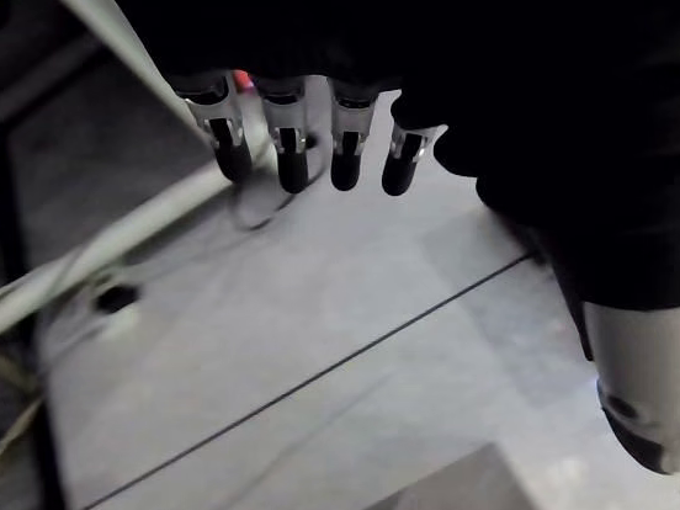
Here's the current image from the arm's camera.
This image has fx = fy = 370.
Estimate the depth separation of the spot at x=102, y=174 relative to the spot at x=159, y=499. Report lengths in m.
Something like 0.295 metres.
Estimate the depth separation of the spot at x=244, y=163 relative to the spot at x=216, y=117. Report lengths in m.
Something like 0.036 metres.
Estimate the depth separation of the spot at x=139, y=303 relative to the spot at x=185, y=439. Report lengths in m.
Something like 0.113 metres.
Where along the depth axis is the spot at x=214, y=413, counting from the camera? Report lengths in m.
The depth is 0.610 metres.
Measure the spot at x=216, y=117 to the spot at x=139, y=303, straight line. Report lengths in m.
About 0.678 metres.
